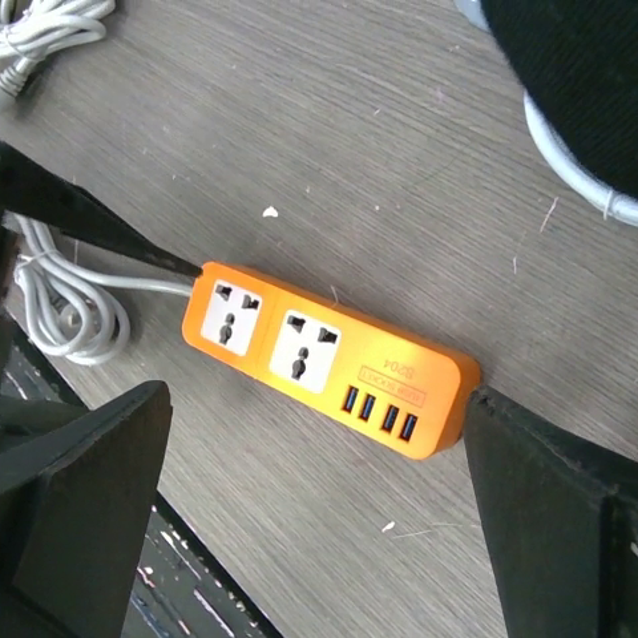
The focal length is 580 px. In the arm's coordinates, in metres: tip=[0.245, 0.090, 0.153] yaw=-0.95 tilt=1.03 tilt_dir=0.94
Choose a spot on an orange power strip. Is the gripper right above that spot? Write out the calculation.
Orange power strip: pixel (387, 382)
Where the gripper would land: (441, 385)
Gap right in the image ≈ -0.025 m
Gap up in the image ≈ 0.001 m
Image right, in the arm's axes = (cos(yaw), sin(yaw)) = (cos(-0.95), sin(-0.95)) = (0.582, -0.813)
Image up, in the arm's axes = (-sin(yaw), cos(yaw)) = (0.813, 0.582)
Move = gap right × image right + gap up × image up = -0.025 × (0.582, -0.813) + 0.001 × (0.813, 0.582) = (-0.014, 0.021) m
Goal = tip + move = (0.245, 0.090) + (-0.014, 0.021) = (0.231, 0.111) m
Length of the move = √((-0.014)² + 0.021²) = 0.025 m
Lined up (within 0.02 m)? 0.025 ≥ 0.02, so no
